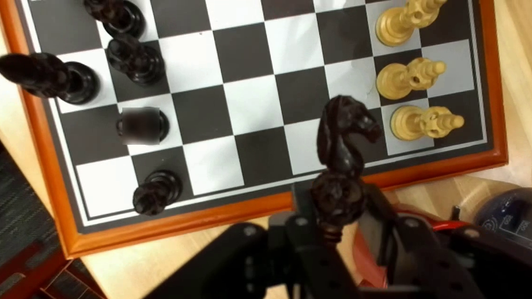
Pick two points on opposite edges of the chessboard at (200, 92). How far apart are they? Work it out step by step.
True size ~ 37.2 cm
Edges: (31, 129), (495, 29)
Apparent size = sqrt((495 - 31)**2 + (129 - 29)**2) = 475 px
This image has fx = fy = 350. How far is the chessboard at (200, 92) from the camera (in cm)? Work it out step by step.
Distance = focal length * true size / apparent size = 350 * 37.2 / 475 = 27.4 cm
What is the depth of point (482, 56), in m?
0.28
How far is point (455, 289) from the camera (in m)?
0.09
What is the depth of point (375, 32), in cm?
26.8
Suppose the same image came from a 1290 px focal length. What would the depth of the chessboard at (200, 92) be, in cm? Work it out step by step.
Distance = focal length * true size / apparent size = 1290 * 37.2 / 475 = 101.0 cm
